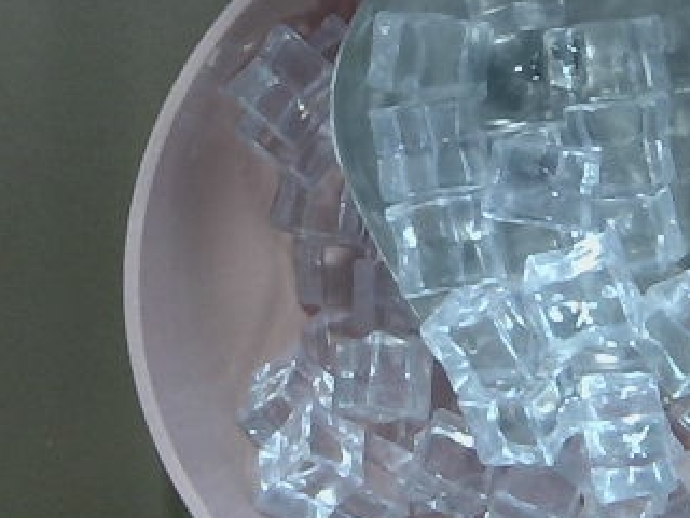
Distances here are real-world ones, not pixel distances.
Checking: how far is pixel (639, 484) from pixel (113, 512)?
6.8 inches

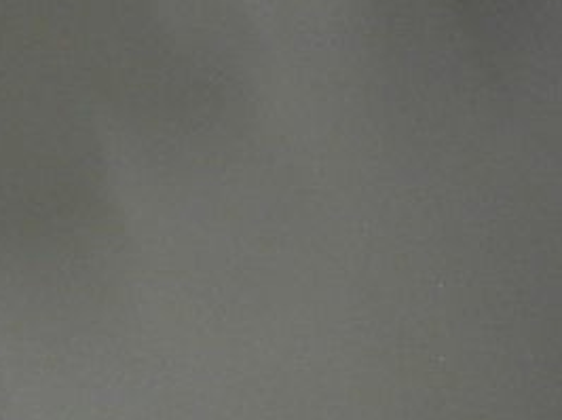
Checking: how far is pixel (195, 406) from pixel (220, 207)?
2.9 inches

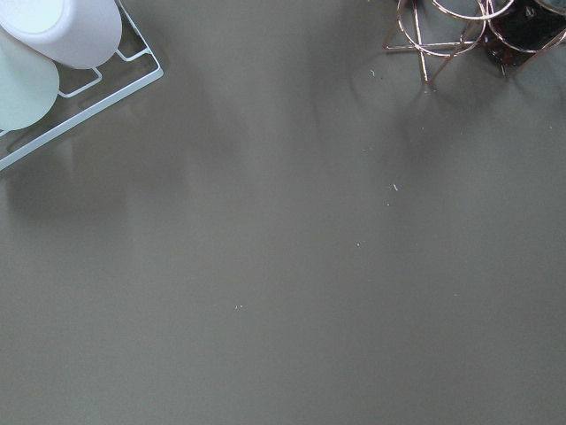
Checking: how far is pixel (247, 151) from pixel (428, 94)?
8.1 inches

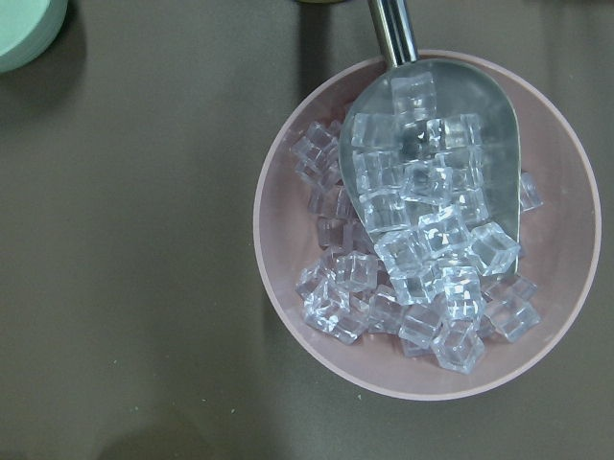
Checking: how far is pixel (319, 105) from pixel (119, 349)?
9.4 inches

